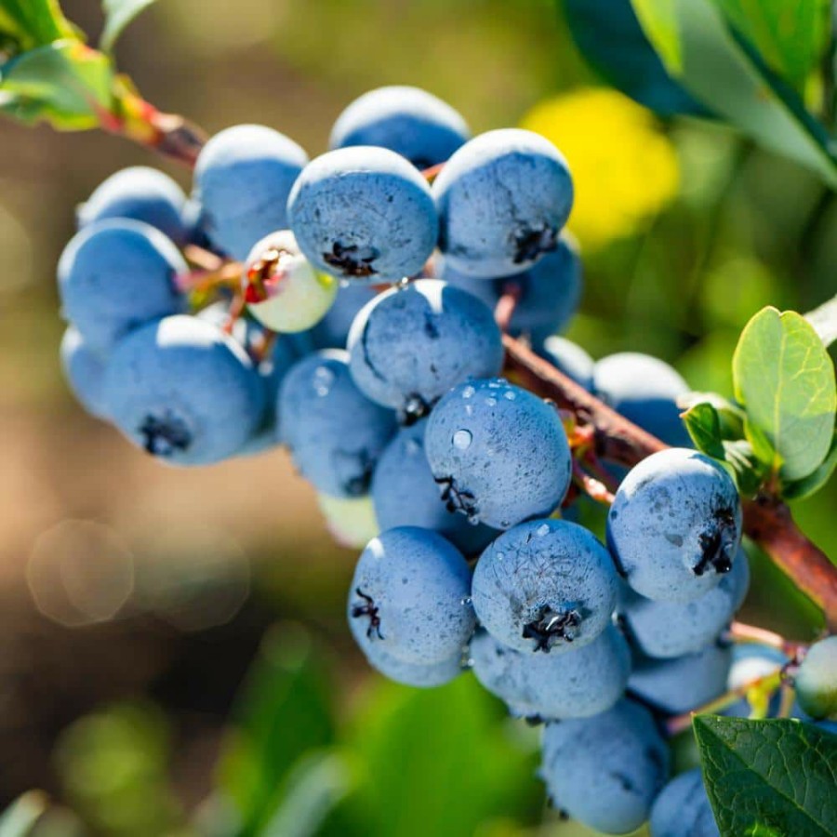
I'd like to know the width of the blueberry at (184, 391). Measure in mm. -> 16 mm.
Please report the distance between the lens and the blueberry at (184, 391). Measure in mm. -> 164 mm.
